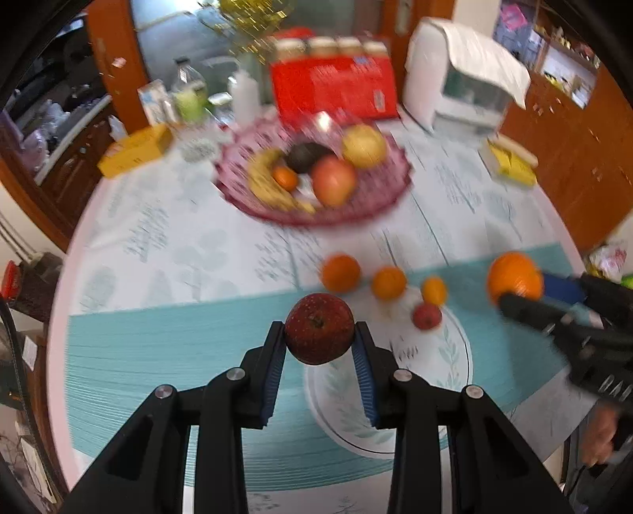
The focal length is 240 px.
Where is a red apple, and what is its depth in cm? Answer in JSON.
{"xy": [319, 325], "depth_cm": 10.4}
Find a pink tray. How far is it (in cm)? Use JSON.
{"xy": [383, 184], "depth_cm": 31.8}
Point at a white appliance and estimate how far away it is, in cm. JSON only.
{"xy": [440, 91], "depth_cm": 35.6}
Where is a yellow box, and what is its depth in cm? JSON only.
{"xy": [146, 145], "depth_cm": 38.1}
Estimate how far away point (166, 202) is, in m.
0.35
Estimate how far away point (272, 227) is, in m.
0.33
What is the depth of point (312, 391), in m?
0.23
